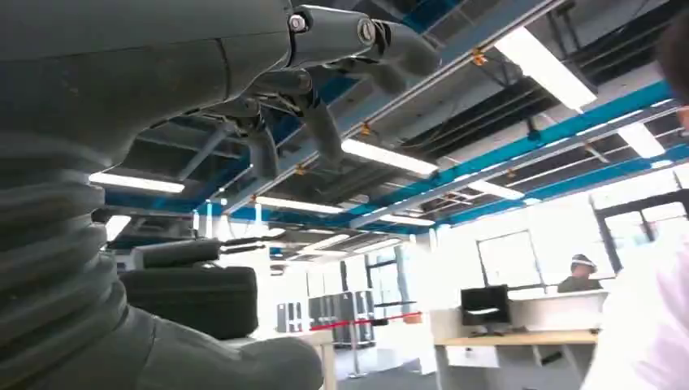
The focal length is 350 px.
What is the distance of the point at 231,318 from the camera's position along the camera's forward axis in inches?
20.23

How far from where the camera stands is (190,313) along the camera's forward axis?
49.0 cm

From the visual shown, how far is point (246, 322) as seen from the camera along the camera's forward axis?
524 mm
